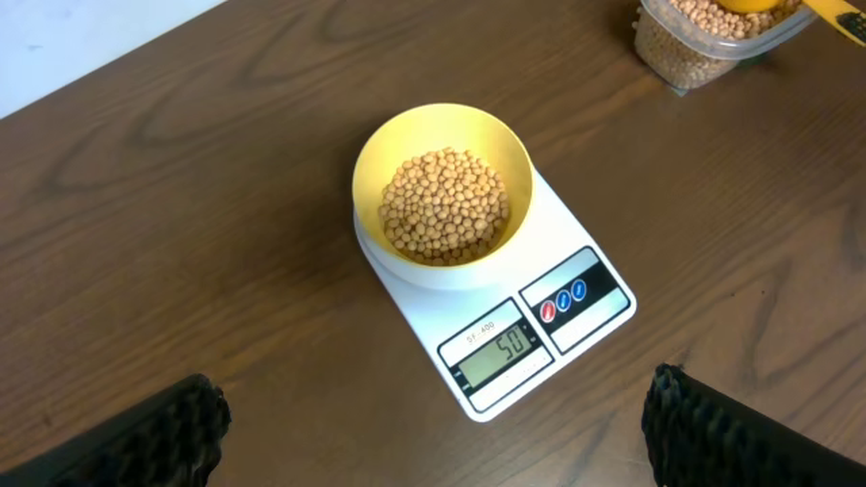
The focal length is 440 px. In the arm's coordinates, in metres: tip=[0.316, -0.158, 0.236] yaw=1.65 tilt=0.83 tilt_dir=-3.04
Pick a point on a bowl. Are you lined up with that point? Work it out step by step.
Bowl: pixel (437, 126)
Where the gripper would land if it went straight down: (442, 409)
Error right in the image: about -0.004 m
Error up in the image: about 0.193 m
Image right, in the arm's axes = (cos(yaw), sin(yaw)) = (cos(1.65), sin(1.65)) = (-0.079, 0.997)
Image up, in the arm's axes = (-sin(yaw), cos(yaw)) = (-0.997, -0.079)
Move = error right * image right + error up * image up = -0.004 * (-0.079, 0.997) + 0.193 * (-0.997, -0.079) = (-0.192, -0.019) m
Target = tip + move = (0.316, -0.158) + (-0.192, -0.019) = (0.124, -0.177) m
Distance to move = sqrt((-0.192)^2 + (-0.019)^2) = 0.193 m
Lined up (within 0.02 m)? 0.193 >= 0.02, so no
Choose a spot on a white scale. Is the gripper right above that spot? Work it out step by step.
White scale: pixel (504, 332)
Where the gripper would land if it went straight down: (442, 409)
Error right in the image: about 0.045 m
Error up in the image: about 0.054 m
Image right, in the arm's axes = (cos(yaw), sin(yaw)) = (cos(1.65), sin(1.65)) = (-0.079, 0.997)
Image up, in the arm's axes = (-sin(yaw), cos(yaw)) = (-0.997, -0.079)
Move = error right * image right + error up * image up = 0.045 * (-0.079, 0.997) + 0.054 * (-0.997, -0.079) = (-0.057, 0.041) m
Target = tip + move = (0.316, -0.158) + (-0.057, 0.041) = (0.259, -0.117) m
Distance to move = sqrt((-0.057)^2 + 0.041^2) = 0.070 m
Lined up (within 0.02 m)? 0.070 >= 0.02, so no
